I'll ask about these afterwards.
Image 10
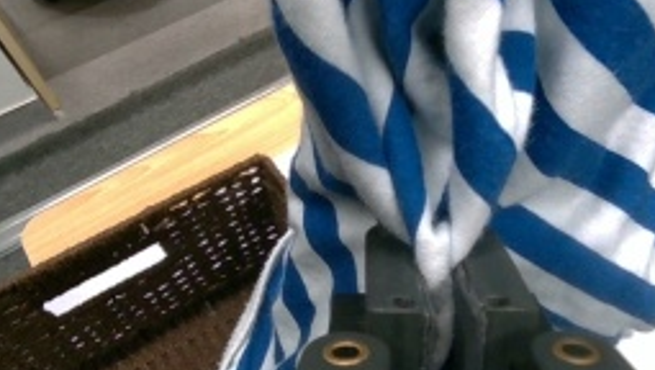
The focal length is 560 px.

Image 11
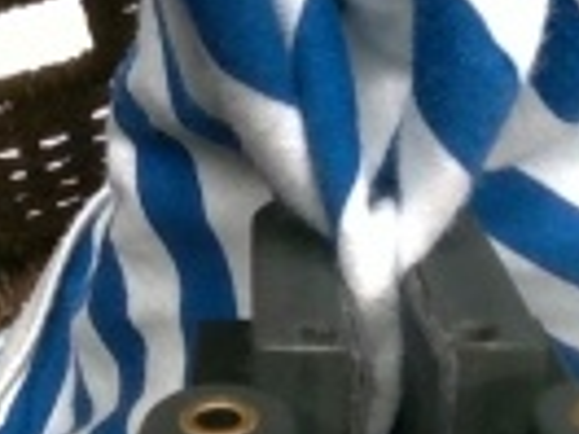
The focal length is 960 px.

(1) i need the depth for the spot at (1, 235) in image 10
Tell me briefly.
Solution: Roughly 1.30 m.
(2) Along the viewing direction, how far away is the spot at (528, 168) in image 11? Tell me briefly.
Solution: Maybe 0.10 m.
